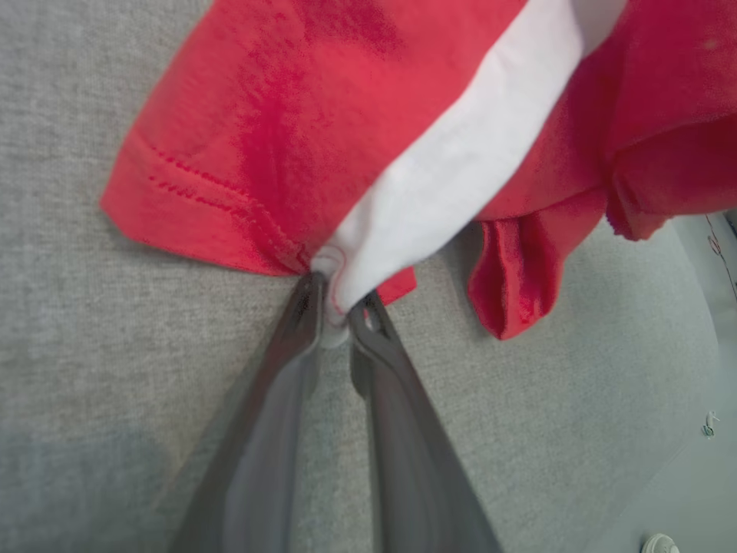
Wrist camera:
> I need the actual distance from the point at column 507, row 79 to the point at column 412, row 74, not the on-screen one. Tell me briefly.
Roughly 27 millimetres in a straight line.
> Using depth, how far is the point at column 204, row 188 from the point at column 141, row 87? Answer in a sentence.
It's about 34 millimetres.
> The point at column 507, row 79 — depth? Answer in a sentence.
The point at column 507, row 79 sits about 90 millimetres away.
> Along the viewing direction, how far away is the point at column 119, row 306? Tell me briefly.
Depth: 71 millimetres.
